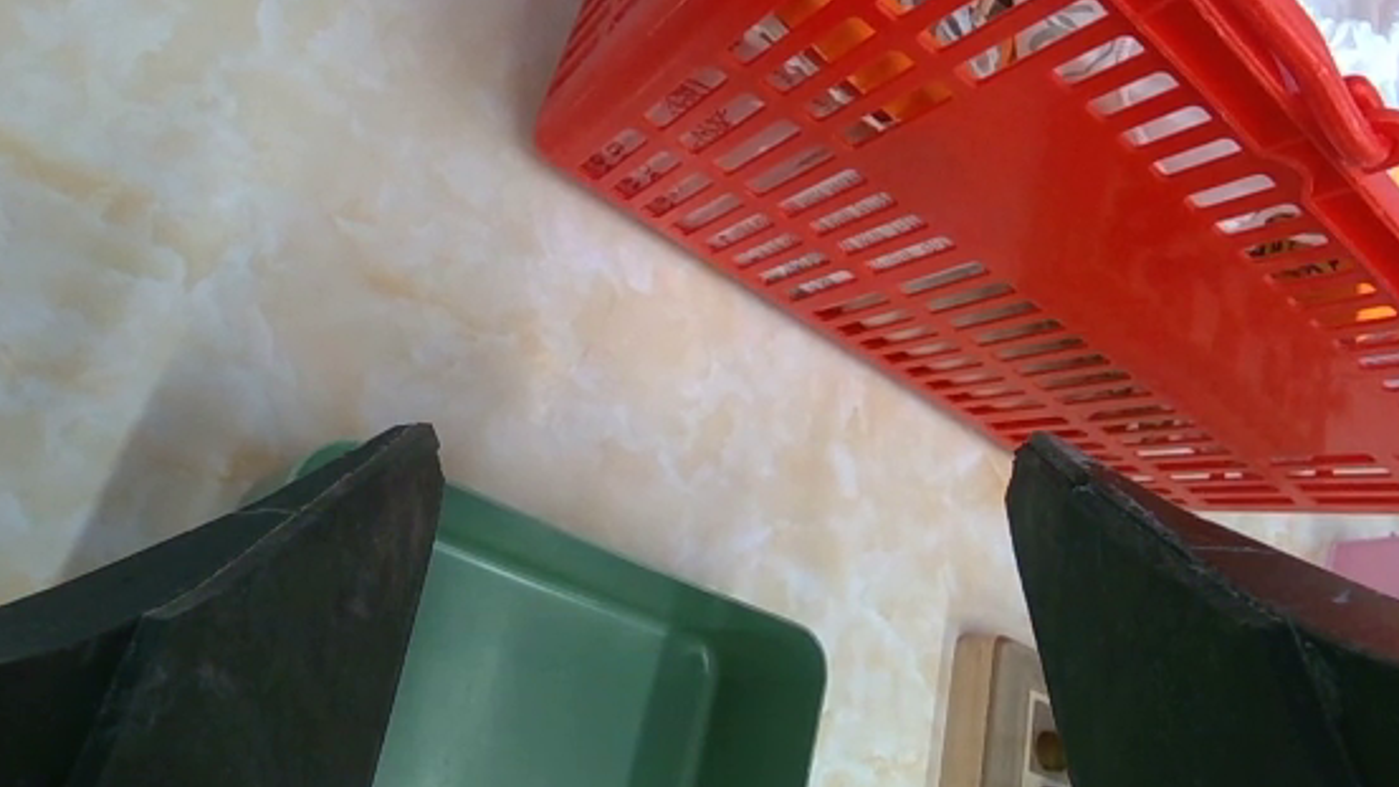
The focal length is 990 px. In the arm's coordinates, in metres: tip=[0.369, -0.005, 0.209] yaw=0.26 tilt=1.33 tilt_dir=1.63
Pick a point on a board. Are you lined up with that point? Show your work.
Board: at (982, 785)
Going straight down, the gripper lands at: (319, 588)
Offset right in the image ~ 0.278 m
Offset up in the image ~ -0.059 m
Image right, in the arm's axes = (cos(yaw), sin(yaw)) = (cos(0.26), sin(0.26)) = (0.966, 0.257)
Image up, in the arm's axes = (-sin(yaw), cos(yaw)) = (-0.257, 0.966)
Move = offset right * image right + offset up * image up = 0.278 * (0.966, 0.257) + (-0.059) * (-0.257, 0.966) = (0.284, 0.014) m
Target = tip + move = (0.369, -0.005) + (0.284, 0.014) = (0.653, 0.009) m
Length of the move = sqrt(0.284**2 + 0.014**2) = 0.284 m
Lined up (within 0.02 m)? 0.284 >= 0.02, so no
